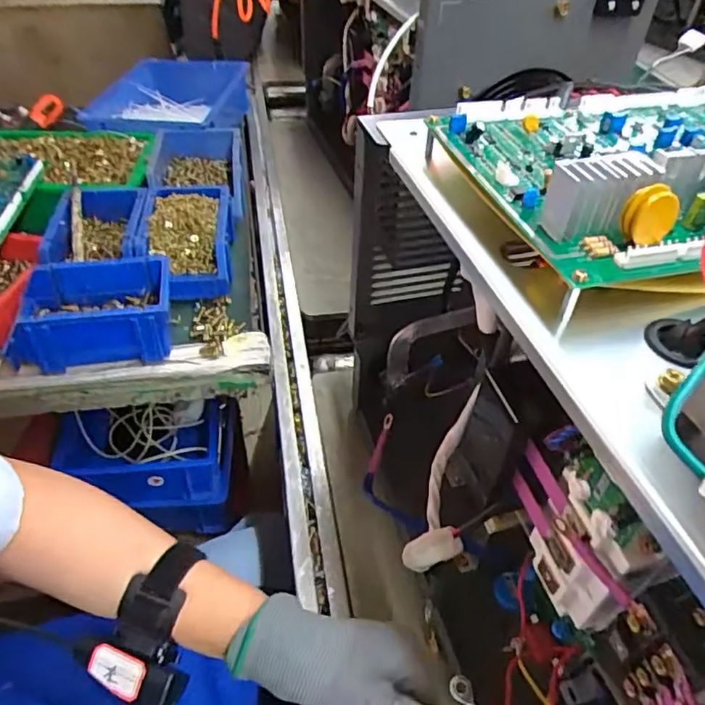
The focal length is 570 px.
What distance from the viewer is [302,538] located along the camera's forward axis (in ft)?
1.640

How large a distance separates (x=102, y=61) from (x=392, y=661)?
5.482 ft

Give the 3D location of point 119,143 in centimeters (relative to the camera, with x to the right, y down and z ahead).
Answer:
(-33.6, -30.1, 82.7)

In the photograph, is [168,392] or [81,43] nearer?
[168,392]

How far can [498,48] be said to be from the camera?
665 millimetres

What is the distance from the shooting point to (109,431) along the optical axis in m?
0.825

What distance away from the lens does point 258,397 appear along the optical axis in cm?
62.5

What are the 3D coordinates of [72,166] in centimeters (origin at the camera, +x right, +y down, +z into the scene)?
(-39.2, -26.0, 80.2)

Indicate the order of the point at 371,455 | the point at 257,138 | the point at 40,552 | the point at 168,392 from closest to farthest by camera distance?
the point at 40,552
the point at 371,455
the point at 168,392
the point at 257,138

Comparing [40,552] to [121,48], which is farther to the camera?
[121,48]

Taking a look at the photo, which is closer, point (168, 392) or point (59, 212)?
point (168, 392)

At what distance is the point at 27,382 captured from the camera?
571 millimetres

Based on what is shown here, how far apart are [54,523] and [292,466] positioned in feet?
0.739

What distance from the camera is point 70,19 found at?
155.1 centimetres

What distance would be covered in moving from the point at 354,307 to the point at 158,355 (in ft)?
0.703

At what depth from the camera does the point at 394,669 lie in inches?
13.39

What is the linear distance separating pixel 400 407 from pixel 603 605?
0.318 metres

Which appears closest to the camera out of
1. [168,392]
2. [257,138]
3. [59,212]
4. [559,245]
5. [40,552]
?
[559,245]

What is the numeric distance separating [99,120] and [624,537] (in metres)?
0.907

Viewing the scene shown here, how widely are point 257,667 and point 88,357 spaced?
37.0 cm

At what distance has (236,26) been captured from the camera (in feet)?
3.951

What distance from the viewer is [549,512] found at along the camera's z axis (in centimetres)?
34.2

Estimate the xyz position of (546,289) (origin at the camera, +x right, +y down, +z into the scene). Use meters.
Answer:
(0.099, -0.032, 0.294)
